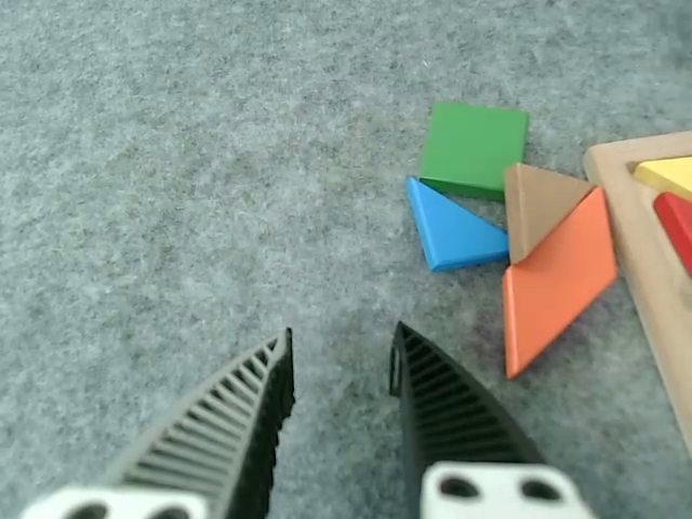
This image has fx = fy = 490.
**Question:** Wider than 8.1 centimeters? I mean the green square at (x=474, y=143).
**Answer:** No

